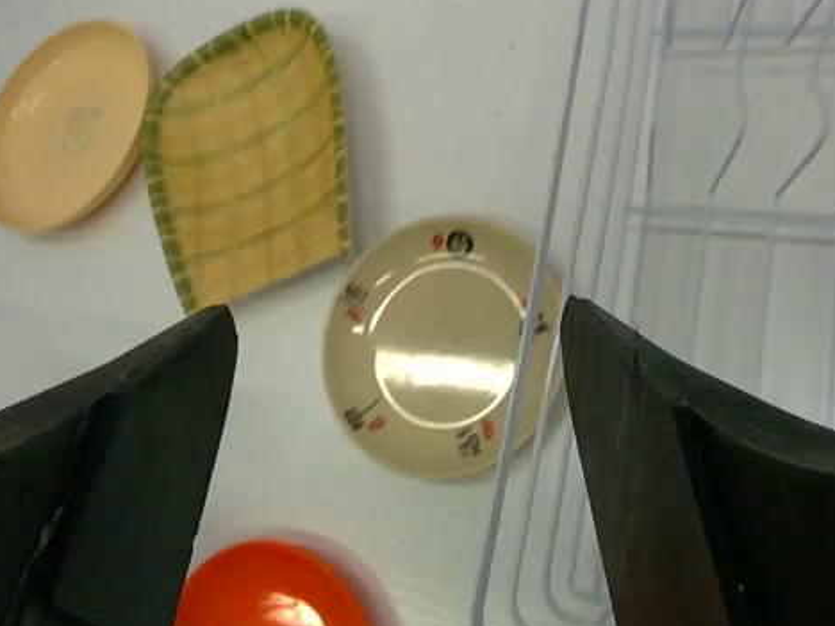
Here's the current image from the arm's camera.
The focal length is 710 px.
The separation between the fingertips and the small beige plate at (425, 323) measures twenty-eight centimetres.
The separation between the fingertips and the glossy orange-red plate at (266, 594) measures thirty-four centimetres.
